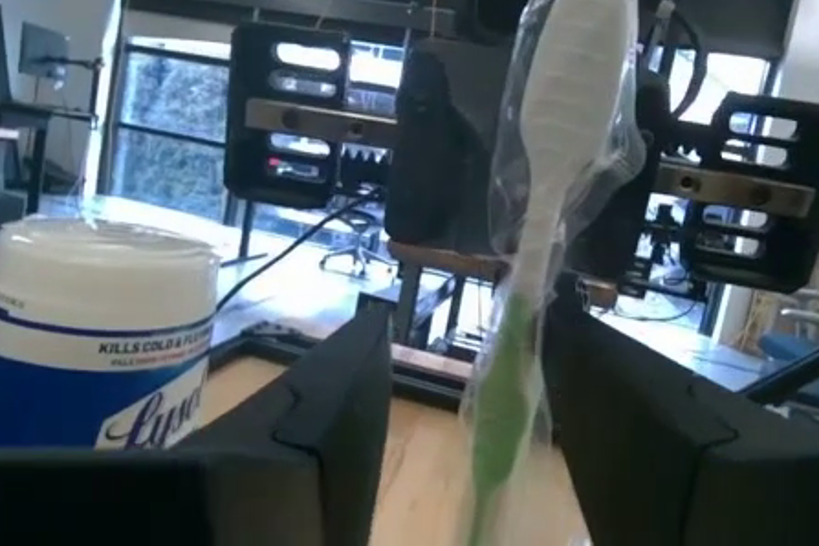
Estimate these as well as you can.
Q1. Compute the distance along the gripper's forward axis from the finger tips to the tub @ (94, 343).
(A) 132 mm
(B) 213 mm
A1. (A) 132 mm

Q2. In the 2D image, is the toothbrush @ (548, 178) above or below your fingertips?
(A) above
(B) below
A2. (A) above

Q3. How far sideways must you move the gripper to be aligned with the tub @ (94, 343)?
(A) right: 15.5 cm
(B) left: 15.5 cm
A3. (B) left: 15.5 cm

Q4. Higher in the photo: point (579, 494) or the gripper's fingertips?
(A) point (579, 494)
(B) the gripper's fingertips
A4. (B) the gripper's fingertips

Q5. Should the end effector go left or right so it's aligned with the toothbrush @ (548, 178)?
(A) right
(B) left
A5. (A) right

